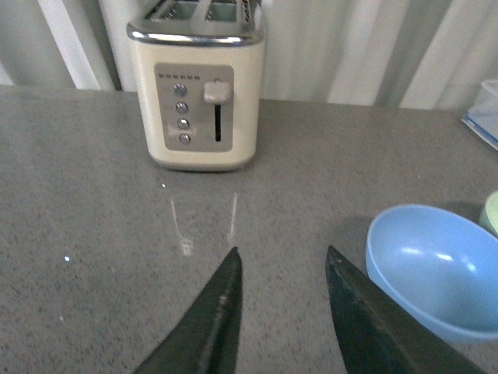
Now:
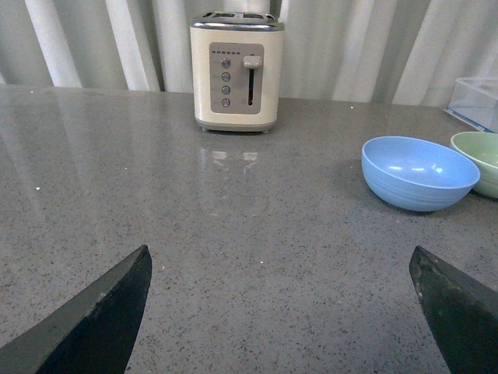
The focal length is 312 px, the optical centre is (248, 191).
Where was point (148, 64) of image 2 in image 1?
[96, 59]
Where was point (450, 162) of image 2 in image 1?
[486, 252]
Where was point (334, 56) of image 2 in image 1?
[331, 50]
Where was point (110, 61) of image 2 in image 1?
[48, 55]
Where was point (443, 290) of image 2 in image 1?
on the gripper
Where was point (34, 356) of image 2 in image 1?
on the gripper
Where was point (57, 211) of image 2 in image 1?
out of view
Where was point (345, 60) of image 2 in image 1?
[344, 56]
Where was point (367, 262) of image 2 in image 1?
out of view
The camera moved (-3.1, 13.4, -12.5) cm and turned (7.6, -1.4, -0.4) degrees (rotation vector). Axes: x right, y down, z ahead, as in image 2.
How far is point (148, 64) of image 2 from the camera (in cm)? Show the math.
Same point in image 1: (96, 59)
Lens distortion: small
With the camera's turn undone = (96, 59) rotated by (-7.6, 1.4, 0.4) degrees = (113, 106)
Disparity in y = 106 − 64 = 42 px
Pixels from centre = 106 − 191 = -85 px
Depth = (focal length × move down − pixels from centre × move ahead) ÷ disparity = (312 × 13.4 − (-85) × (-12.5)) ÷ 42 = (4180.8 − 1062.5) ÷ 42 = 3118.3 ÷ 42 = 74.2 cm
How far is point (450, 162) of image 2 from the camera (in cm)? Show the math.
Same point in image 1: (486, 252)
Lens distortion: small
With the camera's turn undone = (486, 252) rotated by (-7.6, 1.4, 0.4) degrees = (507, 300)
Disparity in y = 300 − 162 = 138 px
Pixels from centre = 300 − 191 = 109 px
Depth = (focal length × move down − pixels from centre × move ahead) ÷ disparity = (312 × 13.4 − 109 × (-12.5)) ÷ 138 = (4180.8 − (-1362.5)) ÷ 138 = 5543.3 ÷ 138 = 40.2 cm
